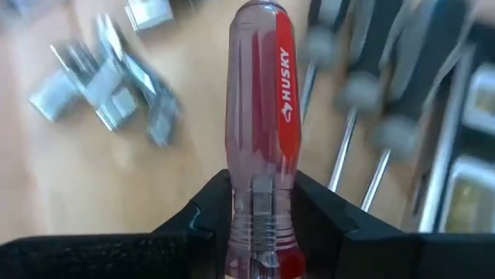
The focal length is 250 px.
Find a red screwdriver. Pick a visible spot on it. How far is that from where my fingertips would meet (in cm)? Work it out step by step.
Where the fingertips would meet: pixel (270, 179), depth ≈ 10.9 cm
Red screwdriver: pixel (265, 256), depth ≈ 7.6 cm
Forward = object depth − fingertip depth = 7.6 − 10.9 = -3.3 cm
Right of the fingertips ≈ -0.5 cm
Down from the fingertips ≈ 1.7 cm
Straight-line distance = √(forward² + right² + down²) = √((-3.3)² + (-0.5)² + 1.7²) = 3.7 cm
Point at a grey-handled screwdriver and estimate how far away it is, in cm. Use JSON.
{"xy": [427, 49], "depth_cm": 11.9}
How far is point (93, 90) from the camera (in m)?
0.14
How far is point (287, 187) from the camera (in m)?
0.08
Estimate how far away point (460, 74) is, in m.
0.12
